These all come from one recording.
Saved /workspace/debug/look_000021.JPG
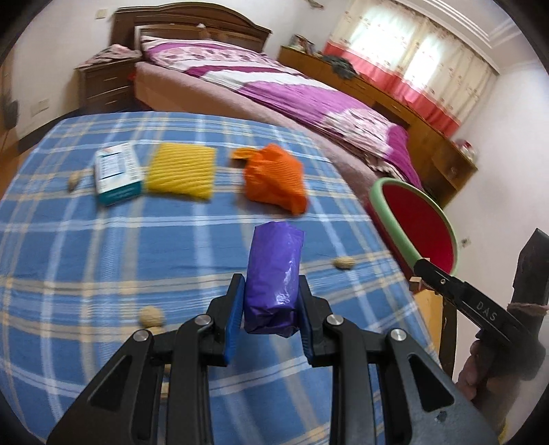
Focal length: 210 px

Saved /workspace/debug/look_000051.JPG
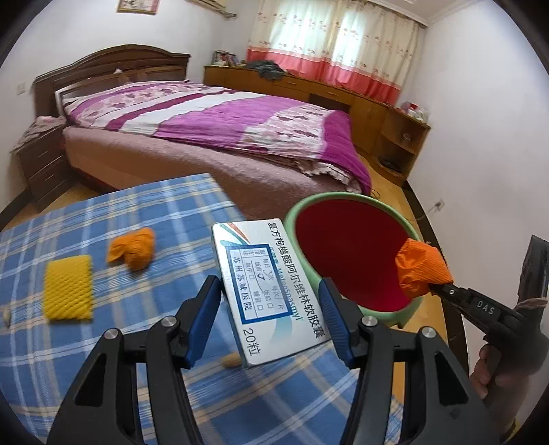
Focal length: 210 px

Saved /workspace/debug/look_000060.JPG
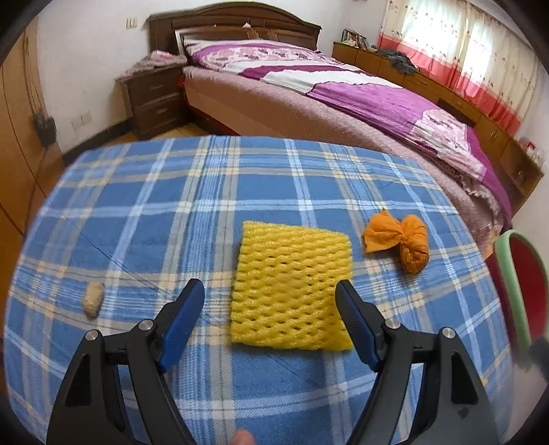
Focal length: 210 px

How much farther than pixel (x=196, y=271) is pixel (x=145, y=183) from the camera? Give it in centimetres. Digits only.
4.8
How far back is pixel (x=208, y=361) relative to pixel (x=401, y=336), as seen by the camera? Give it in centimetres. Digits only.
3.7
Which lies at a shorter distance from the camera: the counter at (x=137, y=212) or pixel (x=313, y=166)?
counter at (x=137, y=212)
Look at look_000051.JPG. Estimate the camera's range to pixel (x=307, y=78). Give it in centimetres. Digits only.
255.2
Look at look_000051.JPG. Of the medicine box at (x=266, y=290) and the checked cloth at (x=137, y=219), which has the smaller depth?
medicine box
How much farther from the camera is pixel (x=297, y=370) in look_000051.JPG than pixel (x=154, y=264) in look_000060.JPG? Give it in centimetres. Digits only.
3.5
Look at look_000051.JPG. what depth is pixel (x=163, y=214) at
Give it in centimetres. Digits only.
29.3
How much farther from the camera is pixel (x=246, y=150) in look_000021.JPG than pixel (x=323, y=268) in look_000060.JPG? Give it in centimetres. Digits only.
15.4
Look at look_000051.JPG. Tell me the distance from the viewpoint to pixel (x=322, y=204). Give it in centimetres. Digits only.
36.2
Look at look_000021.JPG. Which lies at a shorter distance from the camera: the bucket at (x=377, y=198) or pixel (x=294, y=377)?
pixel (x=294, y=377)
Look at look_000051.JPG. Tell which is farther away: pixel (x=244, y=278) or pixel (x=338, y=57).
pixel (x=338, y=57)
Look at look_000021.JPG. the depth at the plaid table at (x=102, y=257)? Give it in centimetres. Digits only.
13.7
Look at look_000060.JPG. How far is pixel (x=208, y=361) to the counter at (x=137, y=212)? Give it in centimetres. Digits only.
13.6
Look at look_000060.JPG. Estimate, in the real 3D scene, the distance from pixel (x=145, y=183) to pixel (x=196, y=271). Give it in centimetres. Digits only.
11.7
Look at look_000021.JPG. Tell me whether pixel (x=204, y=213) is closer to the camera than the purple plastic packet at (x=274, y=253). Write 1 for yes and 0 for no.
0
